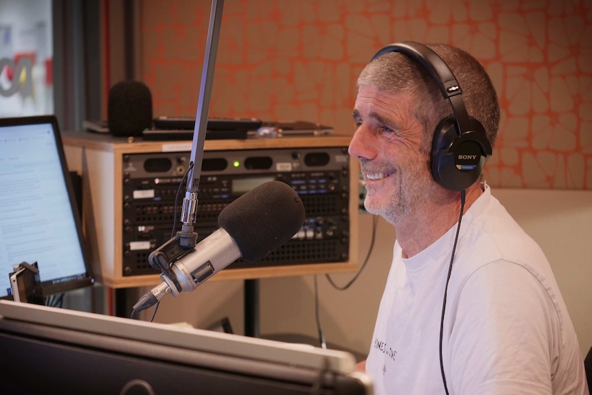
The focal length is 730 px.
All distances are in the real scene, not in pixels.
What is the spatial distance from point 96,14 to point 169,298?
1045 mm

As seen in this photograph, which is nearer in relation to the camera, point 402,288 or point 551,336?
point 551,336

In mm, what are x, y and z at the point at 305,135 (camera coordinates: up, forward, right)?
(167, 1965, 27)

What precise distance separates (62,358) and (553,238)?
1770 millimetres

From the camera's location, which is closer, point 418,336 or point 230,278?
point 418,336

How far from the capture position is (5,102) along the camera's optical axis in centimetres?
252

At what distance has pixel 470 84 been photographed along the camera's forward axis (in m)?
1.28

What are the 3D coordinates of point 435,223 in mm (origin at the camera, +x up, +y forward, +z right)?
(-47, 1312, 250)

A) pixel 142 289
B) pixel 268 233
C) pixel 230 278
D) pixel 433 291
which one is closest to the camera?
pixel 268 233

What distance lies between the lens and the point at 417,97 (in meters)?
1.30

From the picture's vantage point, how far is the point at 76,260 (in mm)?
1770

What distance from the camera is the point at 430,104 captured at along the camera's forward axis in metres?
1.29

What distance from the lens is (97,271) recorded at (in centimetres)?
186

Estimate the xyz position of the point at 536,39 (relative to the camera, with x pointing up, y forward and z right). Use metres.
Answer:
(0.54, 2.48, 0.82)

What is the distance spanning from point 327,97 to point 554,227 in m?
0.92

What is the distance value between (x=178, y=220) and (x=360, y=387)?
4.24 feet

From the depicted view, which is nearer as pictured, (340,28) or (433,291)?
(433,291)

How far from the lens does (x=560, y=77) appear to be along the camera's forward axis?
2.48m

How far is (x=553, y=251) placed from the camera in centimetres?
215

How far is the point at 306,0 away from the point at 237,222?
68.9 inches

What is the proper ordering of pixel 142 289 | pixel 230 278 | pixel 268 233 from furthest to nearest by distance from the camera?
pixel 142 289, pixel 230 278, pixel 268 233

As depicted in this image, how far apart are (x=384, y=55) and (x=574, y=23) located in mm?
1394

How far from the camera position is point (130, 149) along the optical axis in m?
1.76
